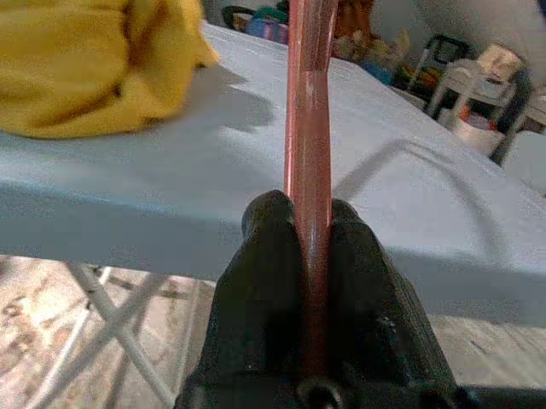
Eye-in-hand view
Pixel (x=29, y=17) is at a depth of 15.9 cm.
